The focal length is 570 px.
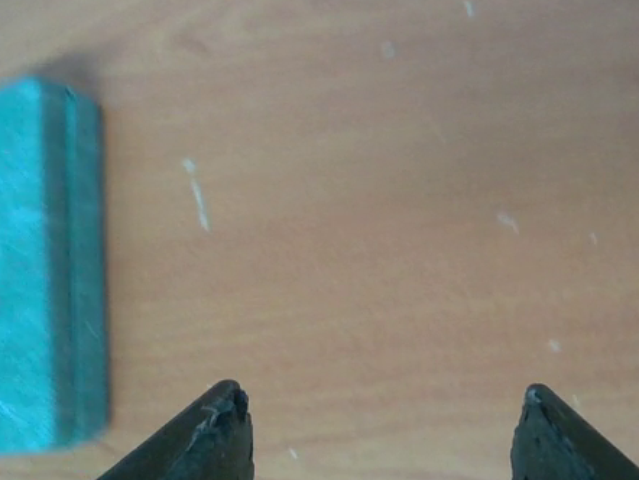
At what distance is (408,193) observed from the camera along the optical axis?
8.56 inches

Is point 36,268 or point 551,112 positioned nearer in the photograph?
point 551,112

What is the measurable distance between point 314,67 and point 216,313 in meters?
0.11

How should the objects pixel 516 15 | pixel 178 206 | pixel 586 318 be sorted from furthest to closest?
pixel 178 206, pixel 516 15, pixel 586 318

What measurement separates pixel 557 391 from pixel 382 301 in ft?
0.23

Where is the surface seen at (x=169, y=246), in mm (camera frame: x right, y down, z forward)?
(-67, 3, 262)

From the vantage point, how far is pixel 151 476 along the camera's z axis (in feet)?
0.21

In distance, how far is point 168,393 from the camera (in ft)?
0.83

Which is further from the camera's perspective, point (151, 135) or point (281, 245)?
point (151, 135)

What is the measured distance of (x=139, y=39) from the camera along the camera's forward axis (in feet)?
0.94

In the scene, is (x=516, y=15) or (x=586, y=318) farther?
(x=516, y=15)

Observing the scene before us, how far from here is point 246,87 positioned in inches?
10.06

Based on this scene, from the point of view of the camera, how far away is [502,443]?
0.19 metres

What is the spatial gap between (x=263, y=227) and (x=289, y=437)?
85 mm

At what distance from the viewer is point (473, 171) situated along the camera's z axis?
208mm

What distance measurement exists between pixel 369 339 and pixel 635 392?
93 millimetres

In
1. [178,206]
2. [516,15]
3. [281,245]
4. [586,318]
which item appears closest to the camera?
[586,318]

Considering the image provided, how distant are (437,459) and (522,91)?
0.14 meters

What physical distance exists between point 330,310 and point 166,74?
14.1 centimetres

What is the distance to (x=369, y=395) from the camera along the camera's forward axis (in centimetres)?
21.4

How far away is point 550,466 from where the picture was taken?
2.93 inches

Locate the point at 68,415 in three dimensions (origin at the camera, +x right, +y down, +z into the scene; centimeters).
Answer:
(-10.1, 7.1, 24.2)

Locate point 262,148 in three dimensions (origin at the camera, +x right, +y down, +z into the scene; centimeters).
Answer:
(-2.4, -4.0, 24.8)
